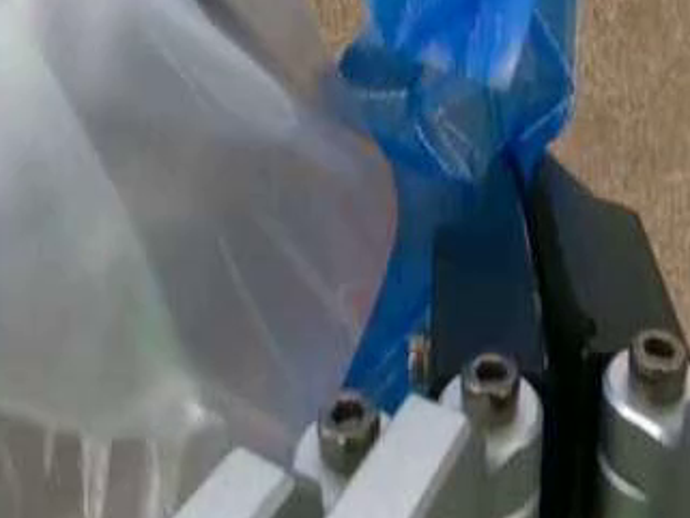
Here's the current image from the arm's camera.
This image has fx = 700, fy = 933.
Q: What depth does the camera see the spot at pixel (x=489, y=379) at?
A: The spot at pixel (x=489, y=379) sits about 88 mm away.
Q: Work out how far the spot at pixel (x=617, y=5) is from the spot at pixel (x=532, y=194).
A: I get 283 mm.
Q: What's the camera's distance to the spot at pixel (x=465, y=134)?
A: Around 112 mm.
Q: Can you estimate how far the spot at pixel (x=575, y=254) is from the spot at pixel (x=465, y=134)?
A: Roughly 23 mm.
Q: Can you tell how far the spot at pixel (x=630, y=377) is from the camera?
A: It's about 85 mm away.
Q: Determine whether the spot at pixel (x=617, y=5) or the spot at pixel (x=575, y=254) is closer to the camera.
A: Looks like the spot at pixel (x=575, y=254).
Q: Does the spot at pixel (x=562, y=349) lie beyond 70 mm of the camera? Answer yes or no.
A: yes
